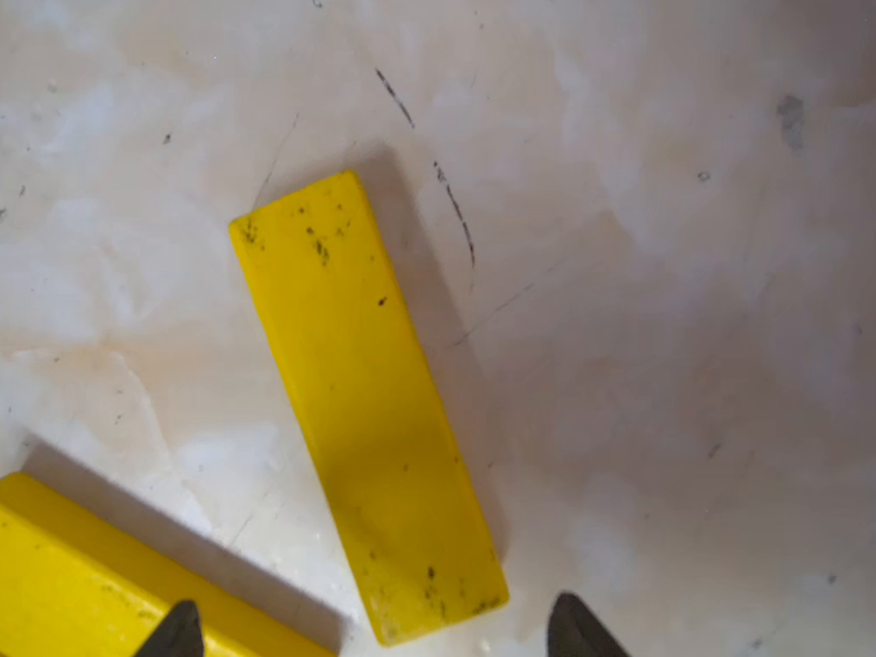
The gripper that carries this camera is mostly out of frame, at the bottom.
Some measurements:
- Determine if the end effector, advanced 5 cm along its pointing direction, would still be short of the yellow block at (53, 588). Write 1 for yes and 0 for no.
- 0
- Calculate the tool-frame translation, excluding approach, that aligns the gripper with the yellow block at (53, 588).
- left: 7.0 cm; down: 2.1 cm
